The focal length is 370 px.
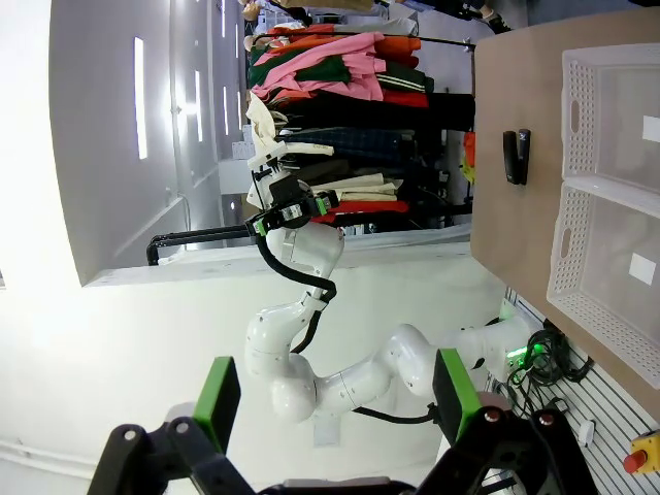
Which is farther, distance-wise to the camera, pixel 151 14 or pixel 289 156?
pixel 151 14

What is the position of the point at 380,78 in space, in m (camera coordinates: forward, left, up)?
(1.610, -0.213, 0.819)

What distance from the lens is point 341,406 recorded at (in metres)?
0.91

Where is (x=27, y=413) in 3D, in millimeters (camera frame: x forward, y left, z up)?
(1740, 2073, -1071)

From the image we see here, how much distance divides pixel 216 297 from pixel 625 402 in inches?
59.98

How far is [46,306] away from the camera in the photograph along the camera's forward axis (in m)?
1.56

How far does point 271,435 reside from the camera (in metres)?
1.75

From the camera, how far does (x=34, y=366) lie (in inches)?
64.67

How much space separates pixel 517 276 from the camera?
2.561 ft

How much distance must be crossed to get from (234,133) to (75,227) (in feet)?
15.10

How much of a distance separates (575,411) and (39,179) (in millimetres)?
2256

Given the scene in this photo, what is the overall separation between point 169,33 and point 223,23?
241.5cm

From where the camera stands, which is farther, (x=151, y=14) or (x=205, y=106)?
(x=205, y=106)

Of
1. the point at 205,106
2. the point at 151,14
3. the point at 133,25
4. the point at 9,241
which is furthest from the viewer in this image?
the point at 205,106

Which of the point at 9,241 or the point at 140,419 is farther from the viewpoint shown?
the point at 140,419

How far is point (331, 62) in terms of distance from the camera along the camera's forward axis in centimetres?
157.1

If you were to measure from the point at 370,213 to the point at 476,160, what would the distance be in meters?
1.33

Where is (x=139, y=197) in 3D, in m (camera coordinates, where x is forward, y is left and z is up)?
(2.526, 1.457, 0.427)

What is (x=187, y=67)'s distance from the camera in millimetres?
3717

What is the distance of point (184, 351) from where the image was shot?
1653 millimetres

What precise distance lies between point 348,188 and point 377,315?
2.329 ft

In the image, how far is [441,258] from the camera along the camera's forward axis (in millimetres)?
1546

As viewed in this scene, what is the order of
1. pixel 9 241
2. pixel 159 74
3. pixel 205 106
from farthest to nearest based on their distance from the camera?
1. pixel 205 106
2. pixel 159 74
3. pixel 9 241
